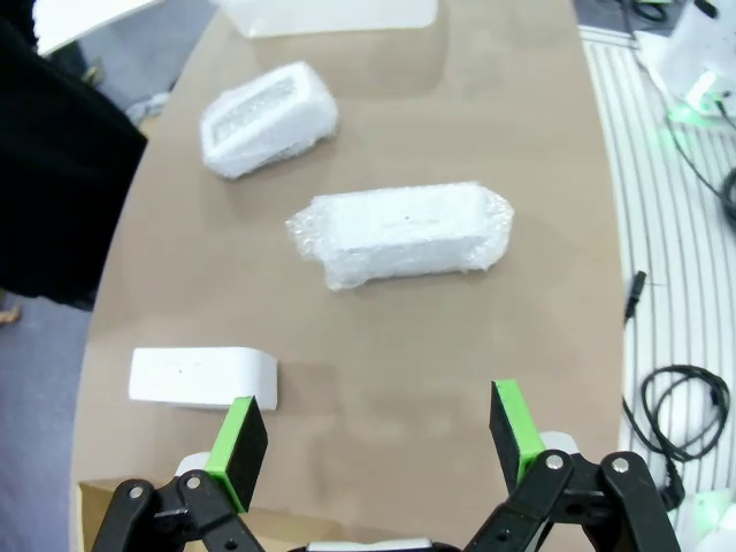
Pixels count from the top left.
| closer to viewer the spot at pixel column 74, row 472 vs the spot at pixel column 55, row 527 | spot at pixel column 74, row 472 |
| depth reading for the spot at pixel column 213, row 128 (centimeters) | 42.6 |
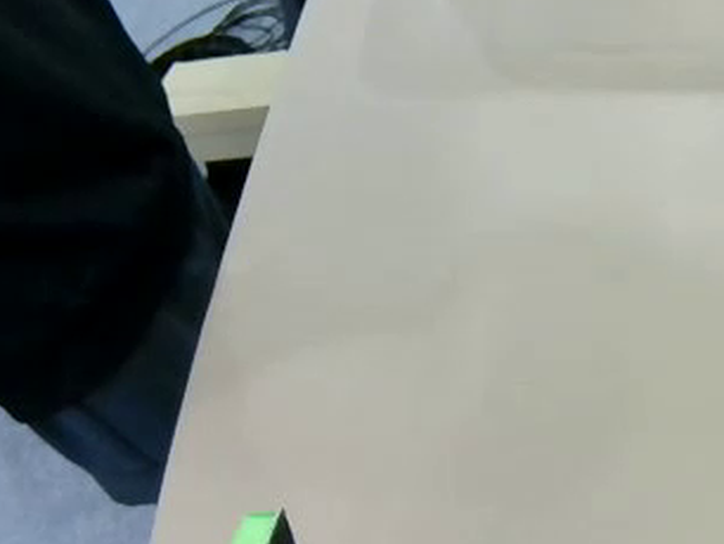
| closer to viewer the spot at pixel column 488, row 514 vs the spot at pixel column 36, row 483 | spot at pixel column 488, row 514 |
| depth reading for the spot at pixel column 642, row 46 (centimeters) | 58.9 |
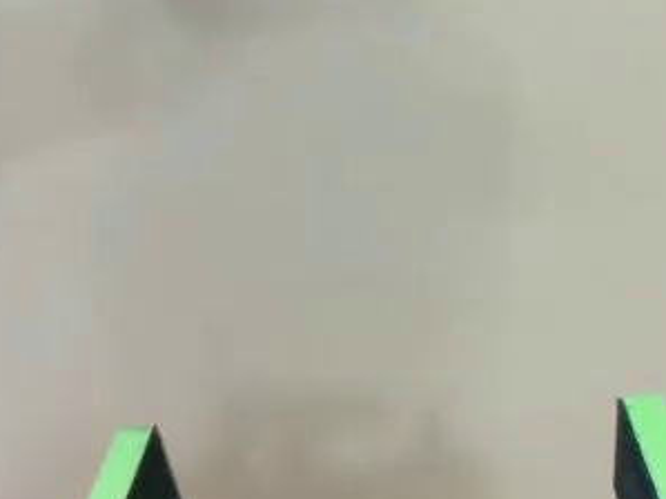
| depth reading for the spot at pixel column 602, row 21 (centimeters) | 46.1 |
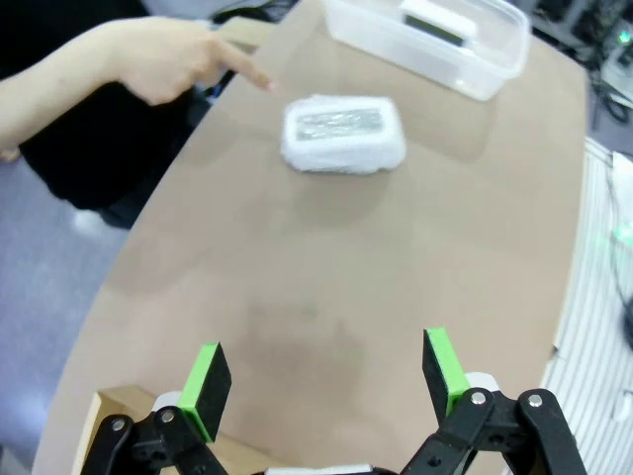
| depth reading for the spot at pixel column 318, row 443 (centimeters) | 38.2 |
